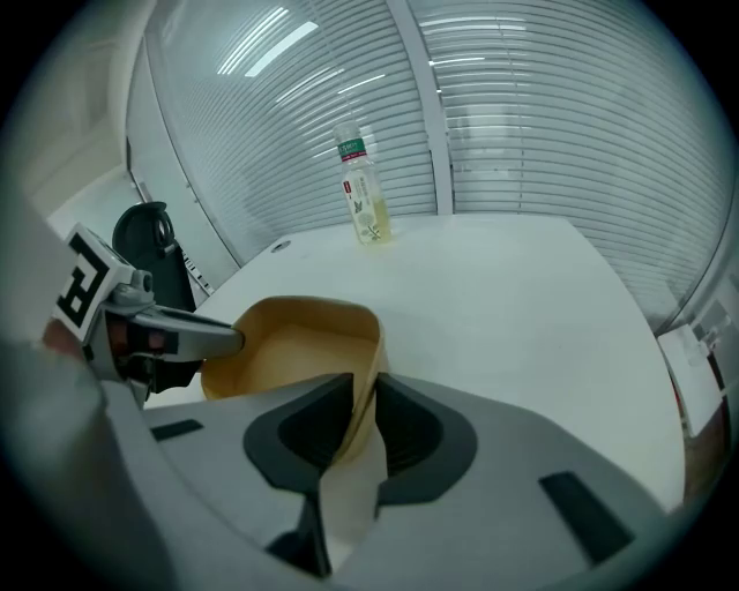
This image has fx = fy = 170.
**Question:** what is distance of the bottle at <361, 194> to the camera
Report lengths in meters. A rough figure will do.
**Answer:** 0.24 m

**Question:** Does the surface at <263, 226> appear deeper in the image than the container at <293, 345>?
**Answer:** Yes

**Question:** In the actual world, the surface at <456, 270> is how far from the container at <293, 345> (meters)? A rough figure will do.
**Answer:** 0.21 m

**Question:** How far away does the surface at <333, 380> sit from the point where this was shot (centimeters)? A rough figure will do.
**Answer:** 9 cm

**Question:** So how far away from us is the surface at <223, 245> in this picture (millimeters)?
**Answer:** 798 mm

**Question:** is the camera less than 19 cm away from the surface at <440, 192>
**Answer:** No

